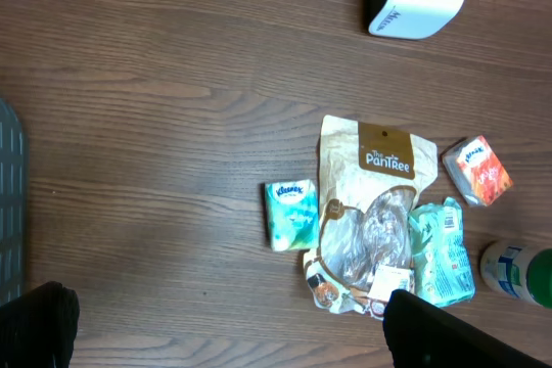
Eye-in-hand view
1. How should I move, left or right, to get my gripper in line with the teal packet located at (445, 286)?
right
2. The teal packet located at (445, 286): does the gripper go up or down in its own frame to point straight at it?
down
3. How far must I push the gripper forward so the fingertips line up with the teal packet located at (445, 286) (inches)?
8.8
